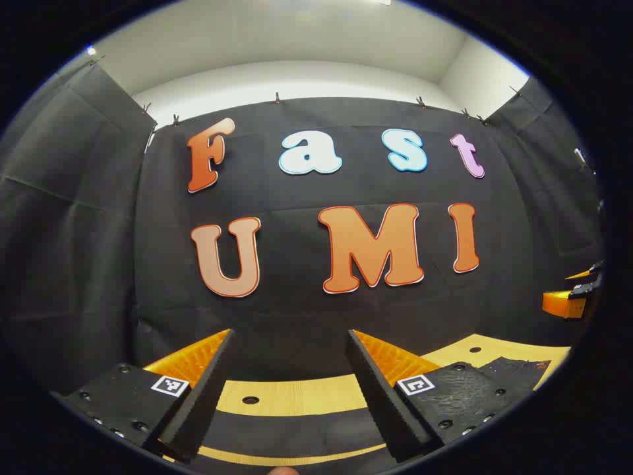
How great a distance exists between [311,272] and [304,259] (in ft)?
0.155

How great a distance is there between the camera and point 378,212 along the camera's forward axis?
0.619 m

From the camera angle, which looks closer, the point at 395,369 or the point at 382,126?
the point at 395,369

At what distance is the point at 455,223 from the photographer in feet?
2.043

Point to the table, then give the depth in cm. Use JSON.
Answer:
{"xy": [297, 396], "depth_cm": 45.2}

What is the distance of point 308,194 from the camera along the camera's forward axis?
0.620 metres

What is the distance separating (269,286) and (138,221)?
0.582 metres

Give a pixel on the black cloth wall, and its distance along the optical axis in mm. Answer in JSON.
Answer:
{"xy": [297, 316], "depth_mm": 583}

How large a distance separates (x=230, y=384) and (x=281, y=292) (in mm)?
418

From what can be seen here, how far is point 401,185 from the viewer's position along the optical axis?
639 millimetres

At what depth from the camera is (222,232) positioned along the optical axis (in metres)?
0.605

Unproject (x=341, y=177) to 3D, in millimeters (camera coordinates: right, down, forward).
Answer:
(80, -209, 629)

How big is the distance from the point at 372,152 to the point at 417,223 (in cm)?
30.2

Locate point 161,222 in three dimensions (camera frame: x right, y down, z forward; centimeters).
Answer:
(-54.7, -6.5, 60.0)

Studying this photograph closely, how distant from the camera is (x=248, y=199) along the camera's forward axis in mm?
617

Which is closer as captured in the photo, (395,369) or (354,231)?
(395,369)

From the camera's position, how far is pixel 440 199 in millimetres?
635

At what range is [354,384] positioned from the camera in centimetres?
49.8
